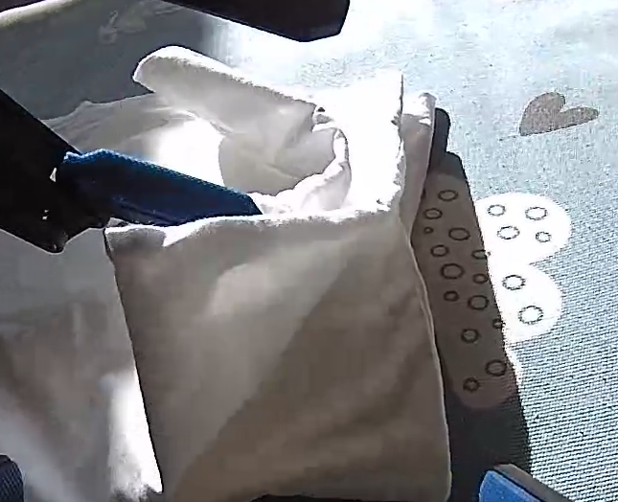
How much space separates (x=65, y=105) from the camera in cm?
52.2

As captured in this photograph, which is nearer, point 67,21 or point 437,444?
point 437,444

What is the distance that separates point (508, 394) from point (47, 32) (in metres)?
0.61

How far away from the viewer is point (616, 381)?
0.758 feet

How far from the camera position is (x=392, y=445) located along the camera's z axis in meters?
0.22

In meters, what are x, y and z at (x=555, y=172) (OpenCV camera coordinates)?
(0.114, -0.037, 0.316)

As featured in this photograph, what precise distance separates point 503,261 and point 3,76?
20.72 inches

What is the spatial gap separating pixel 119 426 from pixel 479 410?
0.432 feet

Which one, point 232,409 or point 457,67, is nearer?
point 232,409

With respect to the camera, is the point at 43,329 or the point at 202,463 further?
the point at 43,329

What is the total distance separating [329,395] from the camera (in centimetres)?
21.9

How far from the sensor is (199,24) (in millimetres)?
561

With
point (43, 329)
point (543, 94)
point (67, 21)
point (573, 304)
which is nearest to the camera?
point (573, 304)

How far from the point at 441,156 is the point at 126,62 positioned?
0.31 meters

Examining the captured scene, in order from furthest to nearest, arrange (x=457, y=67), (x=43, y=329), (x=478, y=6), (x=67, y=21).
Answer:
(x=67, y=21) > (x=478, y=6) > (x=457, y=67) > (x=43, y=329)

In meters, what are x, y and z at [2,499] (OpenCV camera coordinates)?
(-0.055, 0.044, 0.114)

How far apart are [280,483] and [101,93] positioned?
38.3 cm

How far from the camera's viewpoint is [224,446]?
22.1 cm

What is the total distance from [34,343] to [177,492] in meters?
0.12

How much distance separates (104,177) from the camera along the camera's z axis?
0.22m

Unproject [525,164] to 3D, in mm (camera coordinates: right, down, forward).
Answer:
(102, -42, 327)

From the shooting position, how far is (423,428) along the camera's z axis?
21.7cm

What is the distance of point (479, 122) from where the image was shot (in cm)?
36.0
